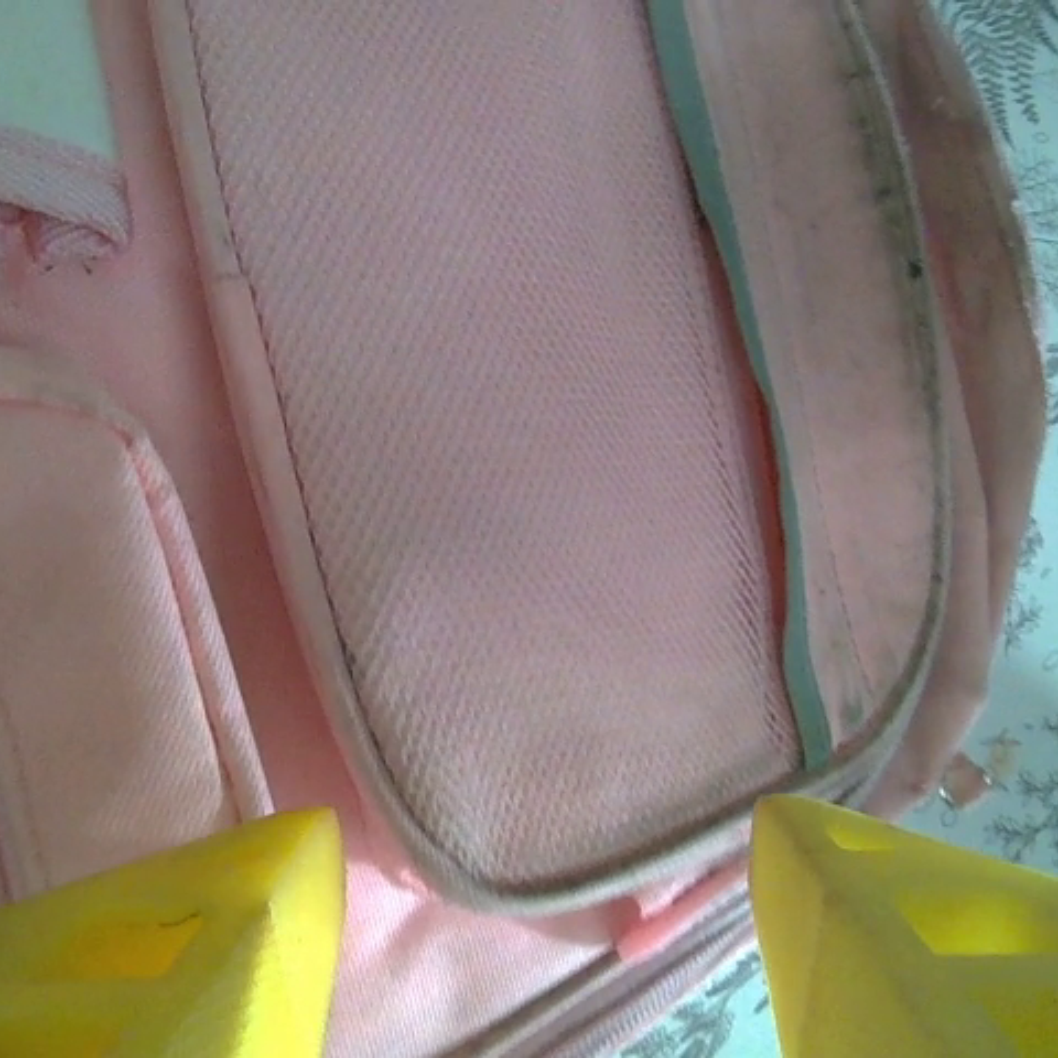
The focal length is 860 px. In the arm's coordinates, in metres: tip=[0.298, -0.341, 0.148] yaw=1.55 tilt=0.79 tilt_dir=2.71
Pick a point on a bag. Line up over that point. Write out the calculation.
Bag: at (525, 441)
Spot straight below the gripper: (458, 824)
Error right in the picture ≈ 0.010 m
Error up in the picture ≈ 0.059 m
Picture right, in the arm's axes = (cos(yaw), sin(yaw)) = (cos(1.55), sin(1.55)) = (0.021, 1.000)
Picture up, in the arm's axes = (-sin(yaw), cos(yaw)) = (-1.000, 0.021)
Move = error right * picture right + error up * picture up = 0.010 * (0.021, 1.000) + 0.059 * (-1.000, 0.021) = (-0.059, 0.011) m
New position = tip + move = (0.298, -0.341) + (-0.059, 0.011) = (0.239, -0.330) m
Length of the move = sqrt((-0.059)^2 + 0.011^2) = 0.060 m
Lined up already (within 0.02 m)? 0.060 >= 0.02, so no
